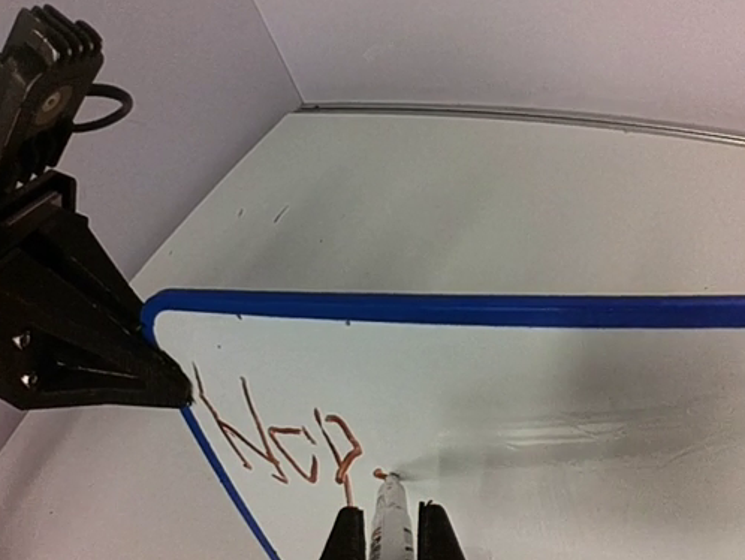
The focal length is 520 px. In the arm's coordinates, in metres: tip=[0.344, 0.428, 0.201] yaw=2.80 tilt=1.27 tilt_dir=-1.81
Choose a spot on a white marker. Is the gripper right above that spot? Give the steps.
White marker: pixel (385, 541)
Going straight down, the gripper lands at: (406, 523)
Error right in the picture ≈ 0.000 m
Error up in the picture ≈ -0.008 m
Picture right, in the arm's axes = (cos(yaw), sin(yaw)) = (cos(2.80), sin(2.80)) = (-0.942, 0.335)
Picture up, in the arm's axes = (-sin(yaw), cos(yaw)) = (-0.335, -0.942)
Move = error right × picture right + error up × picture up = 0.000 × (-0.942, 0.335) + (-0.008) × (-0.335, -0.942) = (0.003, 0.008) m
New position = tip + move = (0.344, 0.428) + (0.003, 0.008) = (0.347, 0.436) m
Distance to move = √(0.003² + 0.008²) = 0.009 m
Lined up (within 0.02 m)? 0.009 < 0.02, so yes
